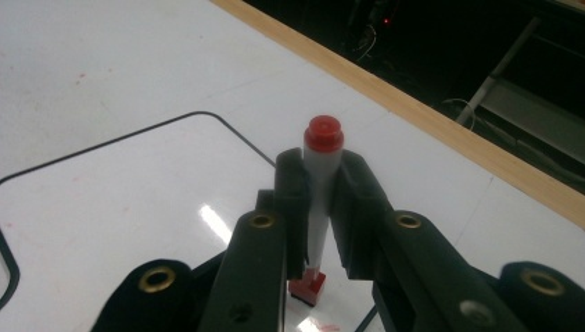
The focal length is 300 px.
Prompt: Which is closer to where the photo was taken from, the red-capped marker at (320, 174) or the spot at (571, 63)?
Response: The red-capped marker at (320, 174)

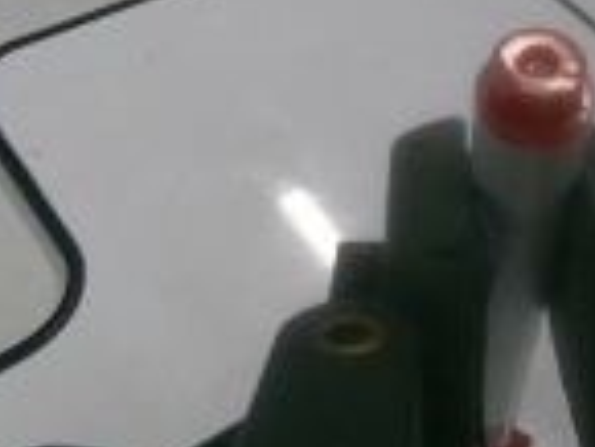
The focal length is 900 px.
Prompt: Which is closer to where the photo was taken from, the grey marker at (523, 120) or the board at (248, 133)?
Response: The grey marker

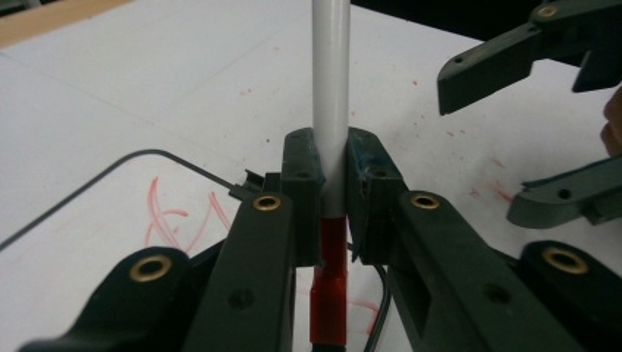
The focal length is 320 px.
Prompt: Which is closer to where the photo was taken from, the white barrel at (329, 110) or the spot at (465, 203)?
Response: The white barrel at (329, 110)

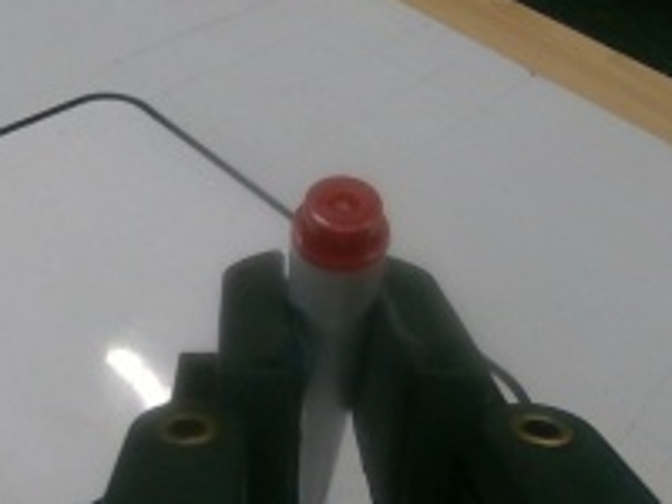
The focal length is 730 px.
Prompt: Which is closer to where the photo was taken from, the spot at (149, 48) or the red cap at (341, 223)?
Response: The red cap at (341, 223)

